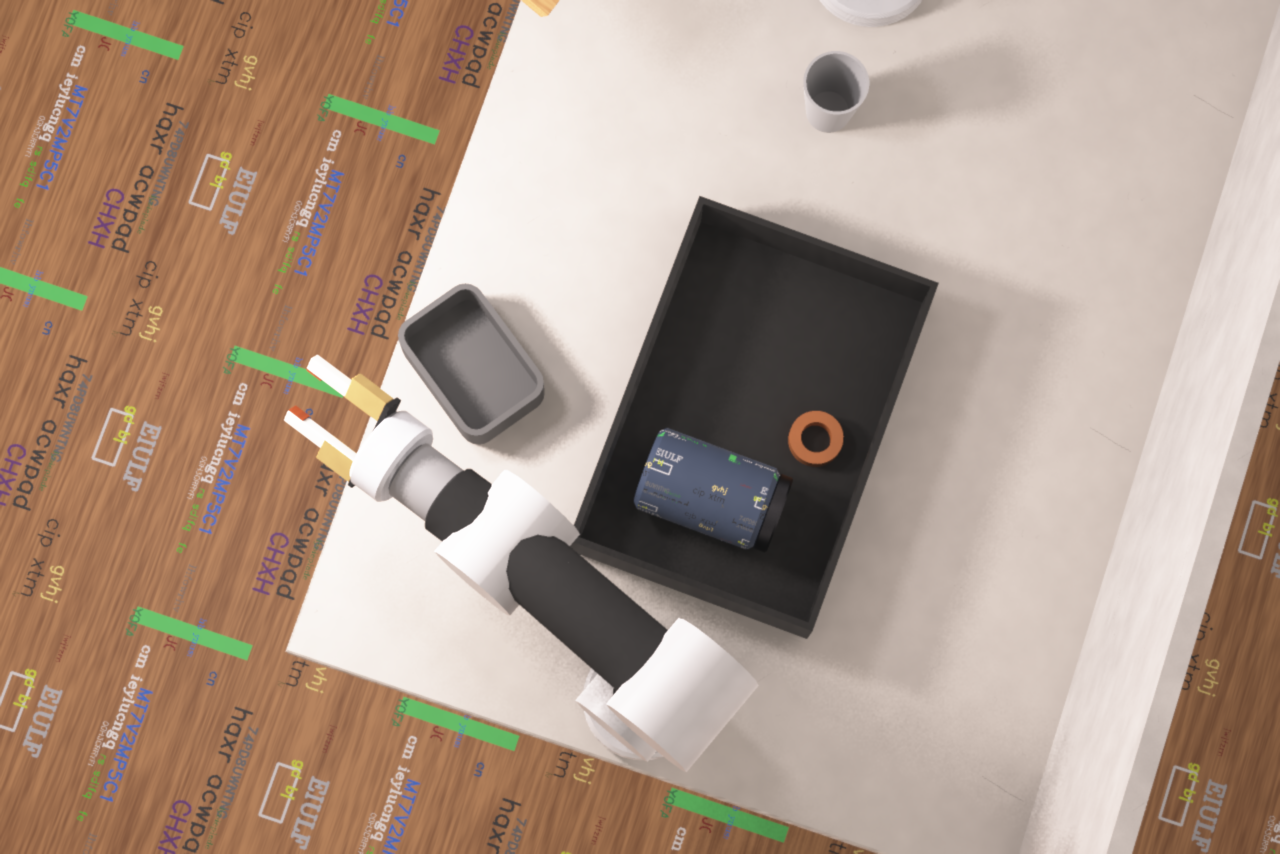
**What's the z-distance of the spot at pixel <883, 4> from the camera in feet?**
~9.5 feet

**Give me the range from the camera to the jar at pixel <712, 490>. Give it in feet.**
~9.0 feet

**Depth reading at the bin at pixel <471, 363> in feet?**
~9.3 feet

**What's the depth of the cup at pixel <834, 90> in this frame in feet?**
~9.5 feet

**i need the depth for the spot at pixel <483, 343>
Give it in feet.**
~9.3 feet

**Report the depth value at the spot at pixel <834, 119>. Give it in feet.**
~9.3 feet

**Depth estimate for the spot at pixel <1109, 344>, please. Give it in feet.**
~9.4 feet

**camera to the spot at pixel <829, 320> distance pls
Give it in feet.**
~9.4 feet

